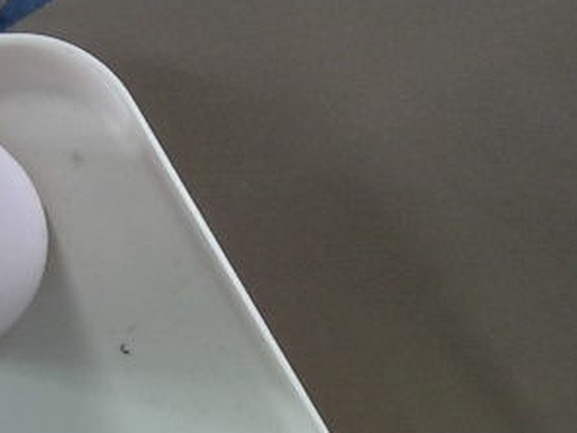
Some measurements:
In the real scene, pixel (455,98) and pixel (348,167) are separated by 3 cm, point to point.
Pixel (123,216) has a depth from the camera of 23 cm.
As the crow flies, pixel (317,37) to pixel (494,232) is 7 cm.
From where the picture was taken, pixel (348,167) is about 23 cm away.
The camera is separated from pixel (455,98) by 23 cm.
Taking depth into account, pixel (74,66) and pixel (375,152) are 8 cm apart.
The scene depth at pixel (375,152) is 23 cm.
